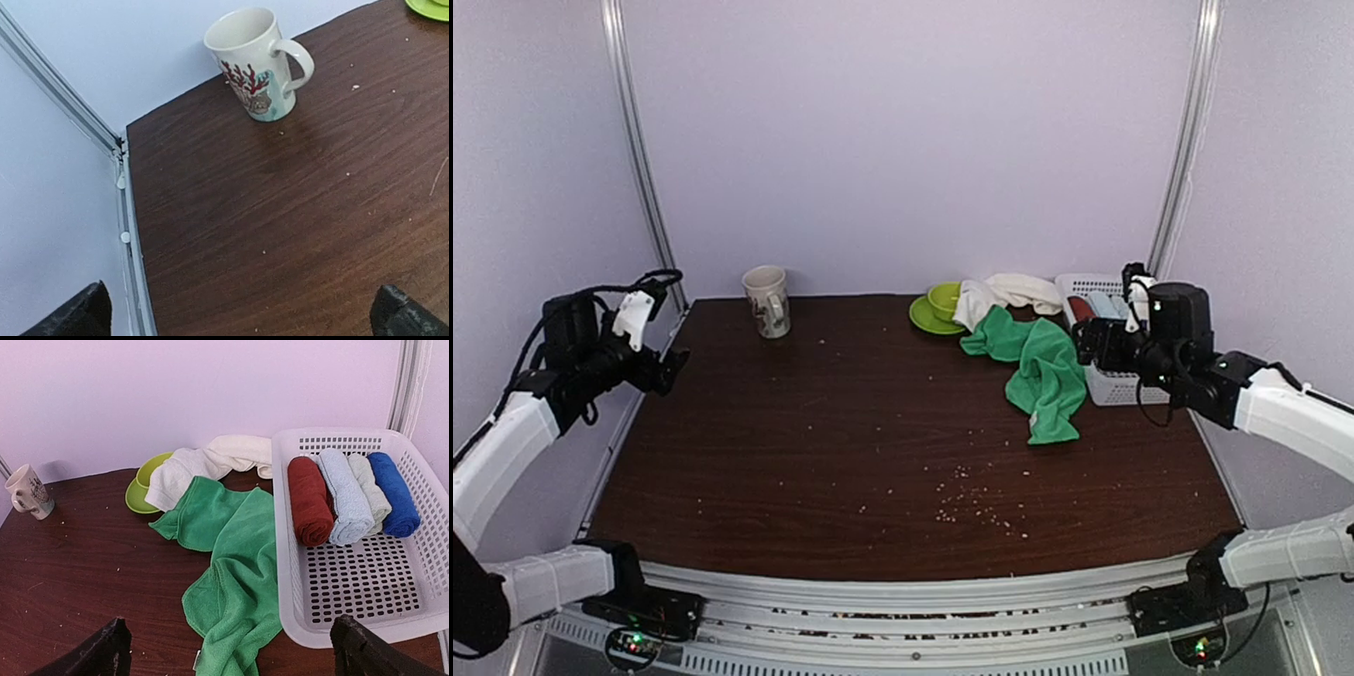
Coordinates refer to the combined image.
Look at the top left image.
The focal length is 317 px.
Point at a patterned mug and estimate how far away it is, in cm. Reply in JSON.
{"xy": [255, 65], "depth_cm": 35.6}
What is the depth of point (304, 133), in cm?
40.8
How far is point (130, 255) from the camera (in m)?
0.421
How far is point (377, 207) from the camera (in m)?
0.314
